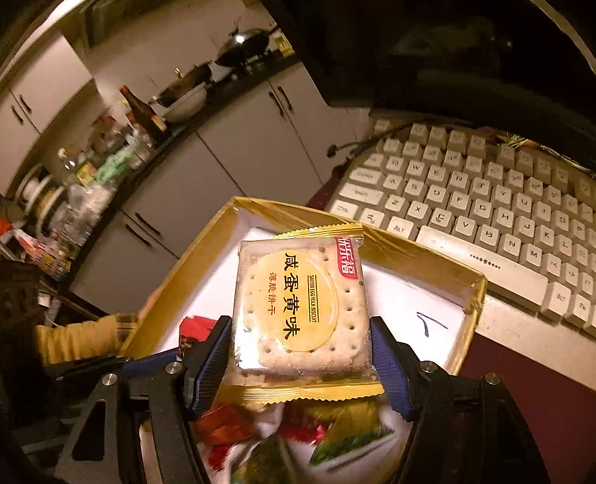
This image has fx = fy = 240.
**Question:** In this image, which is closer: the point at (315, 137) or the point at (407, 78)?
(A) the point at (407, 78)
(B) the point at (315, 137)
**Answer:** (A) the point at (407, 78)

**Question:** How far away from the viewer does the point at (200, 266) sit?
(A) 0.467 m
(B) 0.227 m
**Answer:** (B) 0.227 m

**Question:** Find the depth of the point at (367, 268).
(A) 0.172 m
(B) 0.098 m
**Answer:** (A) 0.172 m

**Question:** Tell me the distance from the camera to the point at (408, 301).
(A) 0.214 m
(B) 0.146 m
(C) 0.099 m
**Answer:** (B) 0.146 m

